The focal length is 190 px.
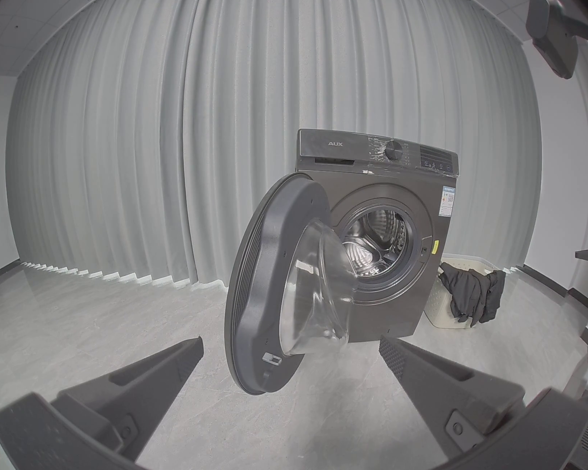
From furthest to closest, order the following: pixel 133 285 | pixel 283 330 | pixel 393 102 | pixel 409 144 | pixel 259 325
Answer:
pixel 133 285, pixel 393 102, pixel 409 144, pixel 283 330, pixel 259 325

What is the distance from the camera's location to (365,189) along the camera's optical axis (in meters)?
0.575

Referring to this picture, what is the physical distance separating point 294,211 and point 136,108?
1.385m

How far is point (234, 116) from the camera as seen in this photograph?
3.133 ft

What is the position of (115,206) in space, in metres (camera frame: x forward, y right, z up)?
(1.006, -1.266, 0.222)

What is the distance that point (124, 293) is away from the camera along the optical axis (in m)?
1.000

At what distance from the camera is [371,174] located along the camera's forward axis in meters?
0.556

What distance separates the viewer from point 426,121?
1020 mm

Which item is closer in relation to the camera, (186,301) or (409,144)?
(409,144)

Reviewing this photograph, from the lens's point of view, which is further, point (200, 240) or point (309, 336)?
point (200, 240)

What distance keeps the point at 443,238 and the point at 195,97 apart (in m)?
1.432

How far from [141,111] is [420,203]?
1574mm

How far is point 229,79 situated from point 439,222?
4.189 feet

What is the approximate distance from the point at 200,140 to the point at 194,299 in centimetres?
97.2

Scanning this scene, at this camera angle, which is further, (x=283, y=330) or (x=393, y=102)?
(x=393, y=102)

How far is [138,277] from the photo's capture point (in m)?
1.154

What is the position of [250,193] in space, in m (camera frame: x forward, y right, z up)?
(1.064, -0.248, 0.239)

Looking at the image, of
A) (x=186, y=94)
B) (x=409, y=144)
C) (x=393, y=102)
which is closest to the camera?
(x=409, y=144)

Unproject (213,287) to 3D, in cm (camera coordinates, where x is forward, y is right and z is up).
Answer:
(120.1, -55.3, -35.7)

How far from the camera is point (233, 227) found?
3.744 feet

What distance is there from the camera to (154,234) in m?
1.097

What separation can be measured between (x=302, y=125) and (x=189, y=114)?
2.153ft

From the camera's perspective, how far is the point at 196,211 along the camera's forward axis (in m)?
1.063
